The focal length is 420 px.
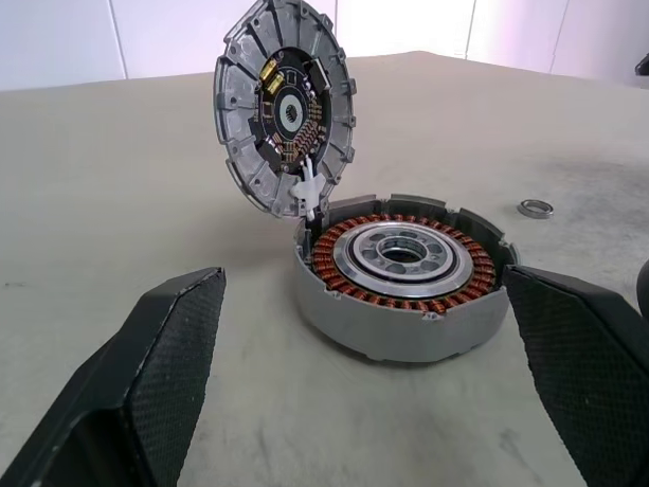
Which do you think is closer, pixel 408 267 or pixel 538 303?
pixel 538 303

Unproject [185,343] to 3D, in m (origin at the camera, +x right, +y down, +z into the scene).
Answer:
(-0.025, 0.018, 0.076)

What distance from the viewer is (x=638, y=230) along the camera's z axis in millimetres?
231

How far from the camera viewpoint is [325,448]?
11.7 cm

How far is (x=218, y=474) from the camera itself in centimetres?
10.9

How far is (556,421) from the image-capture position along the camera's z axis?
0.268 feet

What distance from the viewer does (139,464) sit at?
6.0cm

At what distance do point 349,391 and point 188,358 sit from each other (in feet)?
0.234

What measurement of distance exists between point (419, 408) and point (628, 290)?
0.122m

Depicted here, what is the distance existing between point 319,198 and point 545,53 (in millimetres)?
1171

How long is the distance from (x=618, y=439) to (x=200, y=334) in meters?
0.075

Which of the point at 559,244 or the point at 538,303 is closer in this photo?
the point at 538,303

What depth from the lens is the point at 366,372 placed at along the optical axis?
14.2cm

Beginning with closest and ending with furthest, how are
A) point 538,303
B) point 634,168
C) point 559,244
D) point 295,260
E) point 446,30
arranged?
point 538,303, point 295,260, point 559,244, point 634,168, point 446,30

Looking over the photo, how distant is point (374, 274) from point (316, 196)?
0.143ft

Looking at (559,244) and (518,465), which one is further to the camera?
(559,244)

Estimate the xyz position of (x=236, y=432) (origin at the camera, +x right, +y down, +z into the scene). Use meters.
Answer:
(-0.026, 0.055, 0.121)

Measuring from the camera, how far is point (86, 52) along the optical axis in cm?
53.0

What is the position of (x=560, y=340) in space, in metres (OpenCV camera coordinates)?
(0.045, 0.019, 0.079)

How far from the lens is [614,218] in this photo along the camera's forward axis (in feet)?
0.795

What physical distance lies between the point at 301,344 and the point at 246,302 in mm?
33

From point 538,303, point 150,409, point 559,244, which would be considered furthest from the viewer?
point 559,244

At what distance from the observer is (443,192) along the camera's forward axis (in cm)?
26.8
